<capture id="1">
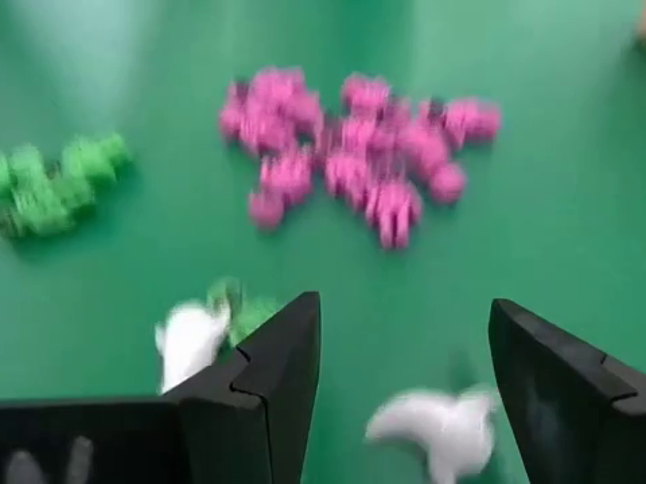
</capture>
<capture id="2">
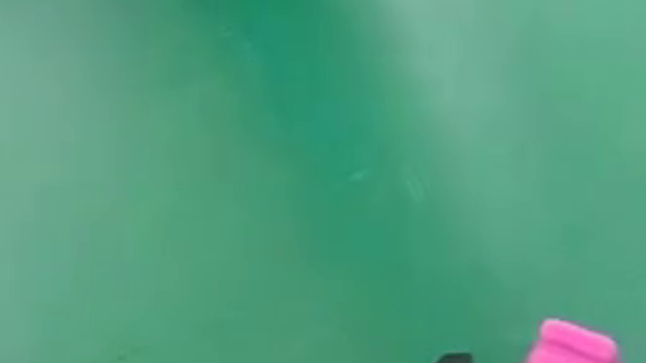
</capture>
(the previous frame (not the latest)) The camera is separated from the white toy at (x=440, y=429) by 11 cm.
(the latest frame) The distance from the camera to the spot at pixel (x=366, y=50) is 15 cm.
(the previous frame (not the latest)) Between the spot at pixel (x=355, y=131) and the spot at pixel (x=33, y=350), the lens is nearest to the spot at pixel (x=33, y=350).
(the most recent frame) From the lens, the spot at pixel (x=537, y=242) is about 12 cm away.
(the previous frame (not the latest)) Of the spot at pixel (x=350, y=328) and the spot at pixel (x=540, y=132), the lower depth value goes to the spot at pixel (x=350, y=328).
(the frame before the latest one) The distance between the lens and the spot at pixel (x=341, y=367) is 13 cm.
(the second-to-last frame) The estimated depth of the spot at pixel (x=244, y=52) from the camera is 24 cm.
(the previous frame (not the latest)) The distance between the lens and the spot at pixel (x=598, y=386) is 6 cm.
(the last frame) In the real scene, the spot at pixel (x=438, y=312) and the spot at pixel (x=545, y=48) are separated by 5 cm, point to point.
